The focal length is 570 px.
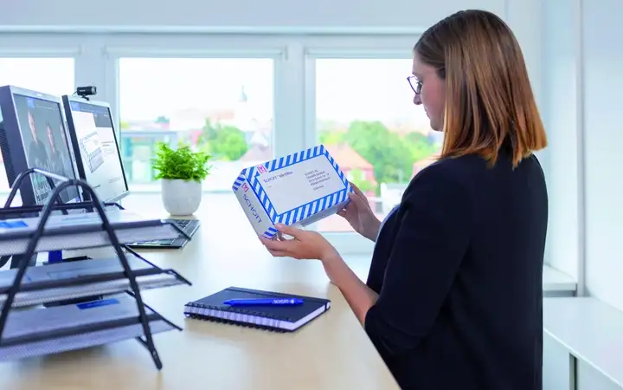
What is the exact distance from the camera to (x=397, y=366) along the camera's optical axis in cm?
117

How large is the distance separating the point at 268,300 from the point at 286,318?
117 millimetres

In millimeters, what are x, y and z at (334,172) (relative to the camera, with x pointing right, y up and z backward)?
(57, 55, -1427)

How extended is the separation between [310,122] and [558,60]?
1183 millimetres

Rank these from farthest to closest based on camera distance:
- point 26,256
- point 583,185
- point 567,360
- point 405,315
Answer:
point 583,185
point 567,360
point 405,315
point 26,256

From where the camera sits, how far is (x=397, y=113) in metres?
2.87

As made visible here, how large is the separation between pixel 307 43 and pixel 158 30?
27.9 inches

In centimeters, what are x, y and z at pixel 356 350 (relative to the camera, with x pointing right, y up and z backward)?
(7, -25, -90)

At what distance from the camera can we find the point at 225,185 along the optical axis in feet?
9.50

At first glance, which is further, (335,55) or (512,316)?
(335,55)

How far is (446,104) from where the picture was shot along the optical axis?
1.15m

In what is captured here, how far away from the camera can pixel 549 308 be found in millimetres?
2275

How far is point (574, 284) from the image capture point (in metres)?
2.52

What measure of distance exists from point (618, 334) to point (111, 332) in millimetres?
1812

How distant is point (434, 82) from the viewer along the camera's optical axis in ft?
3.92

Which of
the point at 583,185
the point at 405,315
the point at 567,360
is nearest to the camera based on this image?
the point at 405,315

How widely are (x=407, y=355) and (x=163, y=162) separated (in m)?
1.44

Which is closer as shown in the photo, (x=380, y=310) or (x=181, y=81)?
(x=380, y=310)

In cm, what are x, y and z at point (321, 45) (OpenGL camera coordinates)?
(5, 73, -278)

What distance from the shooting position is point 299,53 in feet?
9.13

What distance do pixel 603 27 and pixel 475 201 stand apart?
171 centimetres

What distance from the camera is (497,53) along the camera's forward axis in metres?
1.11

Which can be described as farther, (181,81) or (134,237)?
(181,81)
